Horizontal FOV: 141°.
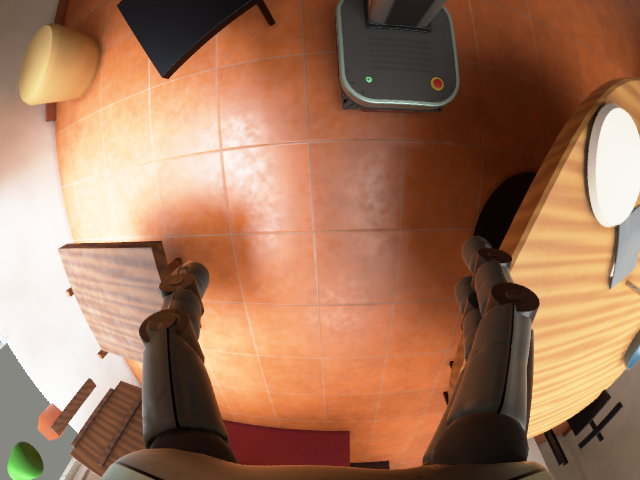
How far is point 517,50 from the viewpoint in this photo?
0.778 m

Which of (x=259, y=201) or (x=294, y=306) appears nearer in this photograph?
(x=259, y=201)

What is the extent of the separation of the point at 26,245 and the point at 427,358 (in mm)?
2690

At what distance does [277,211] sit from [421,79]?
0.805m

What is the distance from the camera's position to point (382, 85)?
0.726 m

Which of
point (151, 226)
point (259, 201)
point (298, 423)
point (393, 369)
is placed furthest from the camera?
point (298, 423)

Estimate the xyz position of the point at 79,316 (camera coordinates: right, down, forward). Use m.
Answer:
(-1.813, 0.577, 1.309)

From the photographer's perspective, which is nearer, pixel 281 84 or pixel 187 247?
pixel 281 84

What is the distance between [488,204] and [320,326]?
107.4cm

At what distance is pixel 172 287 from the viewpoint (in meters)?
0.101

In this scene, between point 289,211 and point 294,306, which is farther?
point 294,306

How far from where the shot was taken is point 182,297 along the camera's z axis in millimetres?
95

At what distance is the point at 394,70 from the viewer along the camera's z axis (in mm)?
703

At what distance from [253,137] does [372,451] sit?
281.8 cm

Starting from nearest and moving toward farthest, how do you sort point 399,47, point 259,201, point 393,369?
point 399,47
point 259,201
point 393,369

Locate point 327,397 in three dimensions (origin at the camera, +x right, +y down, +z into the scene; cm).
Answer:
(5.3, 111.4, 161.3)

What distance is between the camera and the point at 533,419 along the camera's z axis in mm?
610

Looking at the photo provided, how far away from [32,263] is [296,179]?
1.805 m

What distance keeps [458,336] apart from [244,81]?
70.22 inches

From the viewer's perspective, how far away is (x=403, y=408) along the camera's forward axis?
1.642 metres

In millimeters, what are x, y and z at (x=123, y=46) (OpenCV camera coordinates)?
(-1092, -1075, 863)

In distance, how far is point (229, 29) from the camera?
0.863 metres

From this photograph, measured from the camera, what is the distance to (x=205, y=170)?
1109 millimetres
